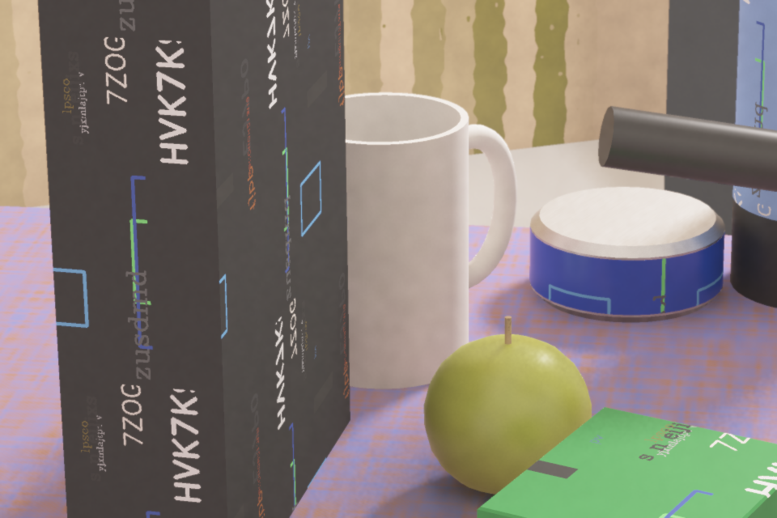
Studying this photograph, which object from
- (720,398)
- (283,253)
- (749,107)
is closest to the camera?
(283,253)

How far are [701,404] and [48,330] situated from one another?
283 millimetres

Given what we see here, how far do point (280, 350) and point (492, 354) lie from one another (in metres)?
0.081

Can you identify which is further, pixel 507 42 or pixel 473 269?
pixel 507 42

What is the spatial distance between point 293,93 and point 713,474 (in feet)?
0.668

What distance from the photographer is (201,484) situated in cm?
90.2

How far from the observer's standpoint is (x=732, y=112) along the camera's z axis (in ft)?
11.842

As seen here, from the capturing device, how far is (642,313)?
1.154 meters

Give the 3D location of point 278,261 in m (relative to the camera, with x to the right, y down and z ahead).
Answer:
(-0.038, 0.001, 0.942)

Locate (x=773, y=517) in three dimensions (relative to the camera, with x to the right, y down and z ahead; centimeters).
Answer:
(12.2, 8.2, 85.8)

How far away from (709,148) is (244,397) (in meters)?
0.190

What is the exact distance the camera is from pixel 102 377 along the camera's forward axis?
897 mm

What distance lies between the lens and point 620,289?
3.776 ft

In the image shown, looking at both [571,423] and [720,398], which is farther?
[720,398]

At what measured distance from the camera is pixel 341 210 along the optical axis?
102.6 centimetres

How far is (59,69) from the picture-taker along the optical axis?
0.862m

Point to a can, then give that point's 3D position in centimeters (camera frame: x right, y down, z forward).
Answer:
(626,254), at (10.1, -0.2, 114.6)

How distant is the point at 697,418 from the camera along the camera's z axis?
1064 mm
